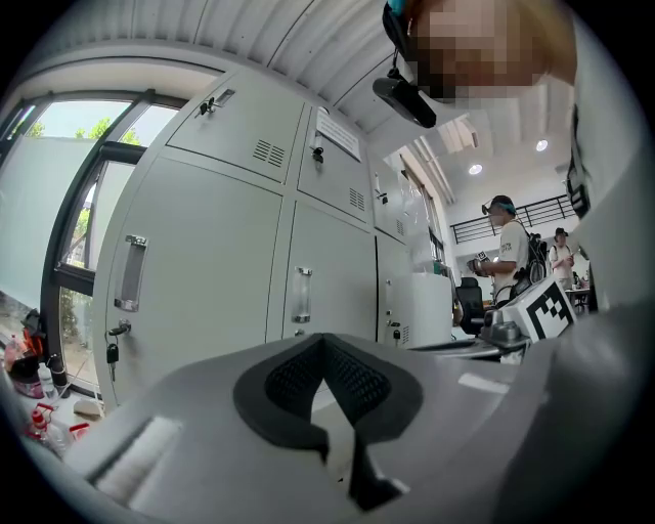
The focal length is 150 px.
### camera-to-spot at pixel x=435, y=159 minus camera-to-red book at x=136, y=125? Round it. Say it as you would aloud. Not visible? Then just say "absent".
absent

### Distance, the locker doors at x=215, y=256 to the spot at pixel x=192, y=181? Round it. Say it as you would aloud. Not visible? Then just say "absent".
Fourteen centimetres.

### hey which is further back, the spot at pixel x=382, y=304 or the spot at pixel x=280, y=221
The spot at pixel x=382, y=304.

